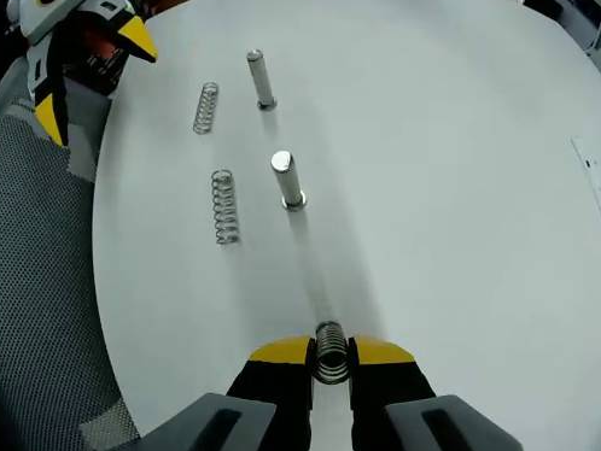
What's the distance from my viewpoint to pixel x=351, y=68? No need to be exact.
About 8 inches

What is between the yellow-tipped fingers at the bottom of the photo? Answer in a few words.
A metal spring

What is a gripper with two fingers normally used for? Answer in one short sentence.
It is used for grasping and holding objects.

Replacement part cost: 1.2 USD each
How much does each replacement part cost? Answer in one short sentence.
Each replacement part costs 1.2 USD.

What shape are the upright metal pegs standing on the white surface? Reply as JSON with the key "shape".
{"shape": "cylinder"}

